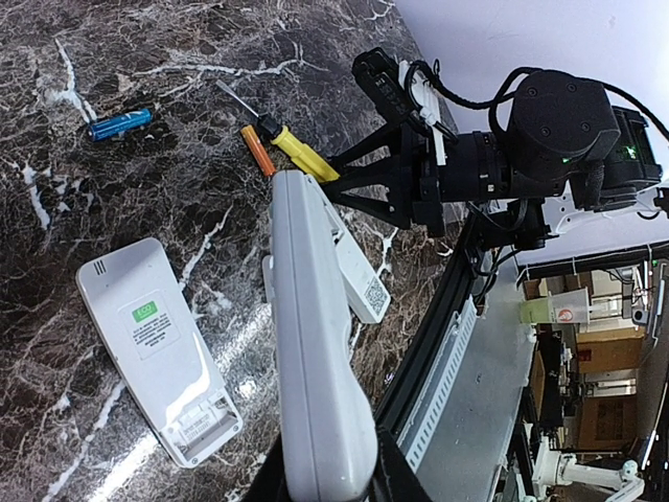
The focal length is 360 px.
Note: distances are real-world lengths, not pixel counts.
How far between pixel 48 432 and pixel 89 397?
0.108 feet

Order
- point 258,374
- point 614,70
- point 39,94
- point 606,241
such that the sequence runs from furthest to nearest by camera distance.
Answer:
point 606,241 > point 614,70 > point 258,374 > point 39,94

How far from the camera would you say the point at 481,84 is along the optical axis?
0.636m

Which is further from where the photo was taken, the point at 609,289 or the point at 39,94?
the point at 609,289

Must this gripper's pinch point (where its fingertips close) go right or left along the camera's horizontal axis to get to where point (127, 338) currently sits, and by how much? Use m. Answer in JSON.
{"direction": "left", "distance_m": 0.109}

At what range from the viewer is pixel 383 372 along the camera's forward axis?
1.164ft

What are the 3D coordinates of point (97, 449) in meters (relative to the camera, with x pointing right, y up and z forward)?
(-0.130, -0.112, 0.154)

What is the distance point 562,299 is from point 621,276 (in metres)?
0.169

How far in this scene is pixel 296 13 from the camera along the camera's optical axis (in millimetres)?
346

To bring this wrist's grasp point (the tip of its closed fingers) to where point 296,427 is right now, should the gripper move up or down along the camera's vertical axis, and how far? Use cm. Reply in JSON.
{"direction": "up", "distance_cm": 1.9}

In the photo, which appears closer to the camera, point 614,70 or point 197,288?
point 197,288

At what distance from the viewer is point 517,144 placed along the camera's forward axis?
0.198m

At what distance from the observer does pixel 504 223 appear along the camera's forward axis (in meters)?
0.563

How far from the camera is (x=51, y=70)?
0.525ft

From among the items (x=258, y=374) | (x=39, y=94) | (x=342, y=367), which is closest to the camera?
(x=342, y=367)

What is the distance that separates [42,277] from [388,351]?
320mm

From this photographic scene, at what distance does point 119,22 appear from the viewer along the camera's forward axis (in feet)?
0.641

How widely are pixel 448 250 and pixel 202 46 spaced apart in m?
0.426

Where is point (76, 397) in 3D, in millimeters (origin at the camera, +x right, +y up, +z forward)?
(-137, -80, 154)

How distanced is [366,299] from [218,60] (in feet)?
0.802

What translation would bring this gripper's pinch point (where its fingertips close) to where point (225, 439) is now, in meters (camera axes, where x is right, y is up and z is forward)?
(-0.067, -0.066, 0.110)

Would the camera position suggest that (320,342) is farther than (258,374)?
No

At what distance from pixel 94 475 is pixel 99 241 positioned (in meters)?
0.138

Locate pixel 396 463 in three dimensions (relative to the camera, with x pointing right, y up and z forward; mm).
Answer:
(16, -48, 70)

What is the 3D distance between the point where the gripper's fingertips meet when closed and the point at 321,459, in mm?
33

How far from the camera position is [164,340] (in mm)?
185

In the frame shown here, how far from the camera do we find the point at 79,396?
155 mm
